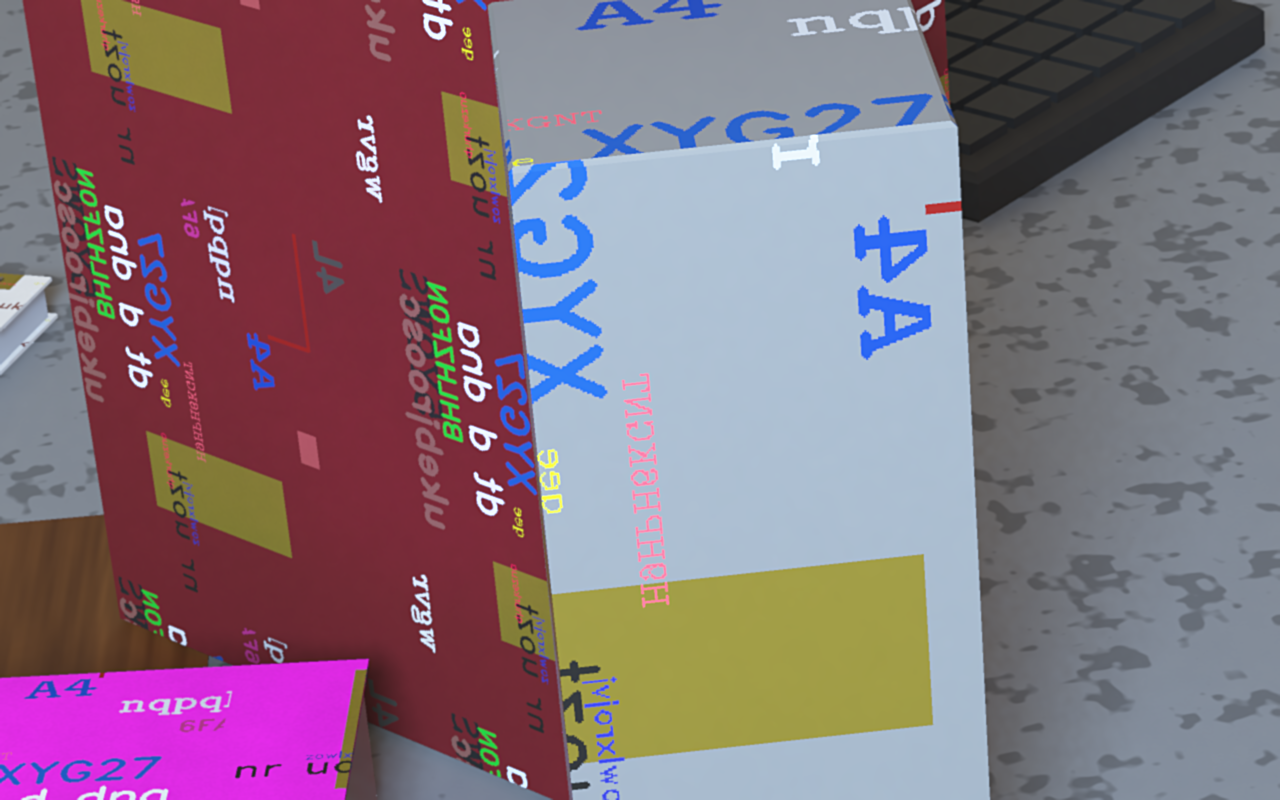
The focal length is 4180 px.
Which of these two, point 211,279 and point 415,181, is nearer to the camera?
point 415,181

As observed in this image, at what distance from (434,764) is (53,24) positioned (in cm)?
16.8

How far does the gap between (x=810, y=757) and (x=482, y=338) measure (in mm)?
142

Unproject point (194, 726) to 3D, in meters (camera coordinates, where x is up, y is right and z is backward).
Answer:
(-0.063, -0.086, -0.804)

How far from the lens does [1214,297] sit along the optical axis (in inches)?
39.74

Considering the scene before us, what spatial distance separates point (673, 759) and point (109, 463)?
9.68 inches

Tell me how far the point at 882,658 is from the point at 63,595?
30.0 centimetres

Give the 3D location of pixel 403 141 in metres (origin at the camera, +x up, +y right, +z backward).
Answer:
(0.048, -0.044, -0.781)

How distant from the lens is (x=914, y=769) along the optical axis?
2.240ft

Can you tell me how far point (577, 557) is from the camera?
660 mm

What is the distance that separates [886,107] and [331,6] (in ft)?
0.569

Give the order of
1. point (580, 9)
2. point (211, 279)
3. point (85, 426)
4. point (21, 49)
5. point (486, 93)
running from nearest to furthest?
point (580, 9) < point (486, 93) < point (211, 279) < point (85, 426) < point (21, 49)

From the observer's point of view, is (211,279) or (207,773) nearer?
(207,773)

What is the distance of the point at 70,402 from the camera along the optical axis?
3.308 feet

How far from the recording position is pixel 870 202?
0.636m

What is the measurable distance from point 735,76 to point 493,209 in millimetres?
127

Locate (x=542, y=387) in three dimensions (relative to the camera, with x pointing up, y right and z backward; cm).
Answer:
(0.2, -1.5, -64.6)

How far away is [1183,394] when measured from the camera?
0.966 metres

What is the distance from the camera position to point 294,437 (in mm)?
841

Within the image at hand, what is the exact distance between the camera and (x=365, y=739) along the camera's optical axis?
82.1 cm

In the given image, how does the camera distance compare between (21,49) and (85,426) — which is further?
(21,49)

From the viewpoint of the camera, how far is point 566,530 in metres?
0.657

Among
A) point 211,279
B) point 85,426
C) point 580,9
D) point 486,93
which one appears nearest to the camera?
point 580,9
